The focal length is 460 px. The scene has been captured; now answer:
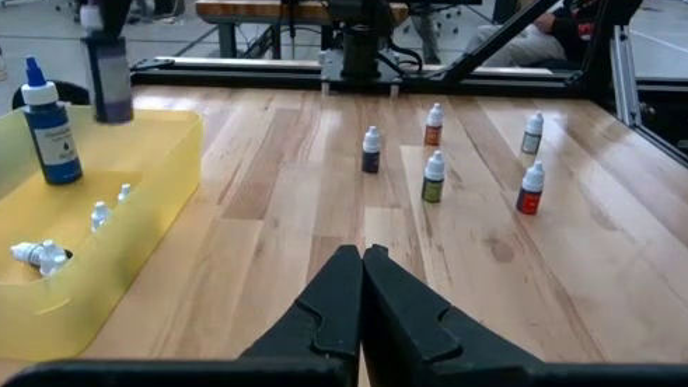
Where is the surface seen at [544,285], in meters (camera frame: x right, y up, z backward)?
(0.144, -0.066, -0.333)

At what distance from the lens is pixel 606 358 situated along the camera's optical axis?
0.278m

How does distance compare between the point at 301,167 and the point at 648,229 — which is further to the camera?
the point at 301,167

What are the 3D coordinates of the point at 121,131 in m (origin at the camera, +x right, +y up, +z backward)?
(-0.224, 0.063, -0.444)

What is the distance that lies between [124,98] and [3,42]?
4.543 meters

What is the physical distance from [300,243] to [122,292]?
13.6cm

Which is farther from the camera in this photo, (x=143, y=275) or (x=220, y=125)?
(x=220, y=125)

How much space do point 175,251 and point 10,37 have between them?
4.807m

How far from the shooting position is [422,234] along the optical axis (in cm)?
38.6

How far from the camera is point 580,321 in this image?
30.4 centimetres

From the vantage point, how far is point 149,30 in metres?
4.092

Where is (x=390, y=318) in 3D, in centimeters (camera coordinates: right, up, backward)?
(0.8, -2.1, -7.6)

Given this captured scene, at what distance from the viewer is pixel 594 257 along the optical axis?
370 millimetres

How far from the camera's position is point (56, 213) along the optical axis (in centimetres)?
39.7

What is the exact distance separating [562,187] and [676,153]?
7.85 inches

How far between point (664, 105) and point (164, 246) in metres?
0.786

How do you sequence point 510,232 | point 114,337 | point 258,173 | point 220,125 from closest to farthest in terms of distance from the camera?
point 114,337
point 510,232
point 258,173
point 220,125

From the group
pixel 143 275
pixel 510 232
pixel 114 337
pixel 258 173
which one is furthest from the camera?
pixel 258 173

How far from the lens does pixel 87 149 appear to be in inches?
18.07

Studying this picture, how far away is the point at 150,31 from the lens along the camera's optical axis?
402.8 cm

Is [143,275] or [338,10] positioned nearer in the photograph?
[143,275]

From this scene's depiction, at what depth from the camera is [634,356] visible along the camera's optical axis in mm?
280

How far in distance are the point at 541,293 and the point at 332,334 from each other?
0.301 m
